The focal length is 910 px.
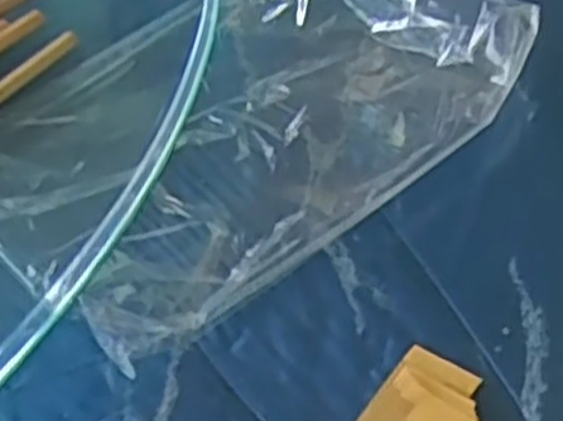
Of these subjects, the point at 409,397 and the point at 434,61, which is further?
the point at 434,61

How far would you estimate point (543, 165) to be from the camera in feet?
1.46

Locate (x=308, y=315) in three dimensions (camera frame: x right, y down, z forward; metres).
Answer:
(0.012, 0.044, 0.386)

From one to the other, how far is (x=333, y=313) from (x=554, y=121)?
170 millimetres

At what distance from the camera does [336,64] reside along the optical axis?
1.600 ft

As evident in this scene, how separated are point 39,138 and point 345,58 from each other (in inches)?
6.37

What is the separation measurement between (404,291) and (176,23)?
20.8 centimetres

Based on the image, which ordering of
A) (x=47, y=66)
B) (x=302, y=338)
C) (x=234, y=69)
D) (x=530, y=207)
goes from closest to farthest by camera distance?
(x=302, y=338) → (x=530, y=207) → (x=47, y=66) → (x=234, y=69)

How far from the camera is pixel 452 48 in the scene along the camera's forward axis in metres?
0.46

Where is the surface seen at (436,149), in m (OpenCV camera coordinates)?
(0.074, -0.029, 0.435)

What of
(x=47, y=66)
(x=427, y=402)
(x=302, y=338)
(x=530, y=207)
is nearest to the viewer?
(x=427, y=402)

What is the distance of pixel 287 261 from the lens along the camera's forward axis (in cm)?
40.1

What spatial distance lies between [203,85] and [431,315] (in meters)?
0.18

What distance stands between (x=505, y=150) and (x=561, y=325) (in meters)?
0.12

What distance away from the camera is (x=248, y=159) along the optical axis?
17.68 inches

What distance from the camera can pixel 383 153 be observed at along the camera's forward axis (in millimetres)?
449

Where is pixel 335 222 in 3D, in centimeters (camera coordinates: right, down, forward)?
(2.4, 0.5, 41.4)

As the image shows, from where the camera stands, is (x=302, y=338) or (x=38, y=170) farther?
(x=38, y=170)

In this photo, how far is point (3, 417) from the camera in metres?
0.36

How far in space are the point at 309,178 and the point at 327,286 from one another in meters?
0.07

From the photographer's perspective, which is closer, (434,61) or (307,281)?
(307,281)

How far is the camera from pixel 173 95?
1.545ft

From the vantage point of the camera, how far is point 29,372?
1.225 ft
